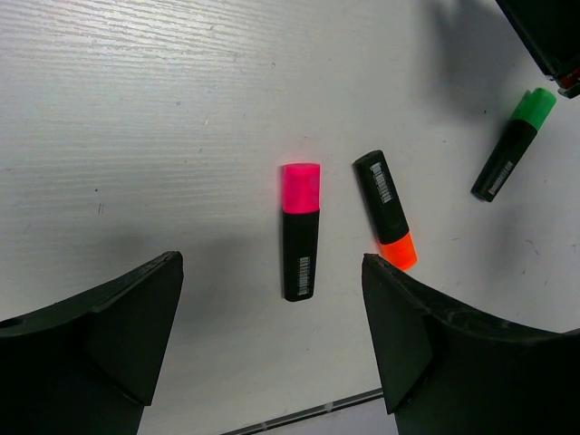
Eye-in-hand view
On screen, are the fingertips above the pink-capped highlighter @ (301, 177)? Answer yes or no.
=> no
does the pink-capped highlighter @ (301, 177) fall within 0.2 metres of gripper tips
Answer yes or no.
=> yes
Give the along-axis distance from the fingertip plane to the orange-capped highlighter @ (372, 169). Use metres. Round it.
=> 0.12 metres
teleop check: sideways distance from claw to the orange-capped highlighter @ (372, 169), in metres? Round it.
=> 0.07 metres right
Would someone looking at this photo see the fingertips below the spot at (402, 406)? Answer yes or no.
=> no
